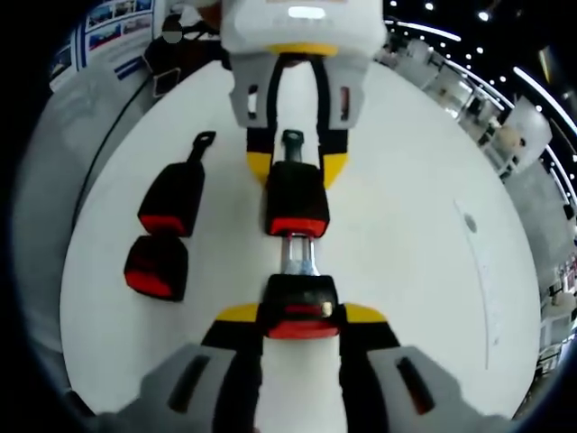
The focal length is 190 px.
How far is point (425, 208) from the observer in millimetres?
216

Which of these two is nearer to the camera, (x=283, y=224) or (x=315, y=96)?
(x=283, y=224)

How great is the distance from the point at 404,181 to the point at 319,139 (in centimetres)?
16.5

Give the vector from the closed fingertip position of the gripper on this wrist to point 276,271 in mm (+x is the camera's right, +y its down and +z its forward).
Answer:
(-20, -21, 22)

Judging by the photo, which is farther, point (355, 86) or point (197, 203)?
point (197, 203)

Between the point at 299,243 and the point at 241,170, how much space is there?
0.343ft

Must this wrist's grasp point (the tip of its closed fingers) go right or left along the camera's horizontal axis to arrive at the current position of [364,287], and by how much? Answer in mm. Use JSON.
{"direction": "right", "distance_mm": 56}

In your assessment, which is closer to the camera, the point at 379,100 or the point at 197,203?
the point at 197,203

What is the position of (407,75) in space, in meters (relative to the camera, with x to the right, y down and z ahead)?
(0.871, -1.132, 0.954)

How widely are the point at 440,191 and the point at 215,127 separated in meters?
0.368

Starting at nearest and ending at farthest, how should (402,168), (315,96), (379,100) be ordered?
1. (402,168)
2. (315,96)
3. (379,100)

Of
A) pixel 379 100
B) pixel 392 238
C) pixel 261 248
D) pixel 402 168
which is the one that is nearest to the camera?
pixel 261 248

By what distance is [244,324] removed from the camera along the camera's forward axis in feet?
0.259

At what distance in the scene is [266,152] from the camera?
0.483ft

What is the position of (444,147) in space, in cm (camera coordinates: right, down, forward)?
(38.8, -19.2, 35.9)

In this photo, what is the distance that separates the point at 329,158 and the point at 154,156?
0.224m

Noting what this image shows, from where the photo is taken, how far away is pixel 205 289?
130 mm

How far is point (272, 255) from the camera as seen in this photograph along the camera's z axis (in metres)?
0.154

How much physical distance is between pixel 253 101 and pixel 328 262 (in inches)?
11.81

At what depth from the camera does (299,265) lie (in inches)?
5.74

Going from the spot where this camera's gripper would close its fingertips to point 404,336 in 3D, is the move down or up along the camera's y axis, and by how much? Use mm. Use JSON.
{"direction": "down", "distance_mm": 45}

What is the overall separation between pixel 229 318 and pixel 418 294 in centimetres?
17.5

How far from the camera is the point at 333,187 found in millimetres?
204

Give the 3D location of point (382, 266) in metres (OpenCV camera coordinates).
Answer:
(0.082, 0.043, 0.164)

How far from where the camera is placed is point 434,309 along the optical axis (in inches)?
5.72

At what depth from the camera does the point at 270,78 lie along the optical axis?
98 millimetres

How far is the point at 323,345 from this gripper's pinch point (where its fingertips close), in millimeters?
38
